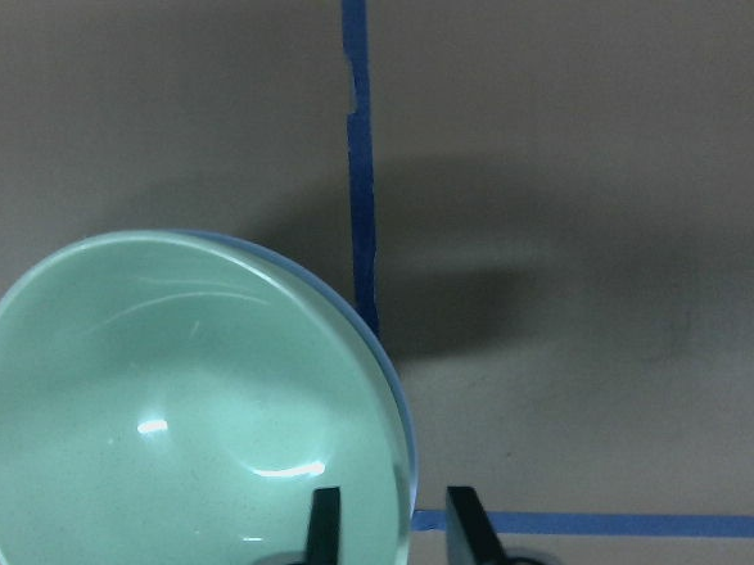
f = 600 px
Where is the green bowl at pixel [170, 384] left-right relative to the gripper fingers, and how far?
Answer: 3.4 inches to the left
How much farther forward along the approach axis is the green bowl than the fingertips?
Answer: Roughly 3.5 inches
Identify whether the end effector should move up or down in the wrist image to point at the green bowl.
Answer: Up
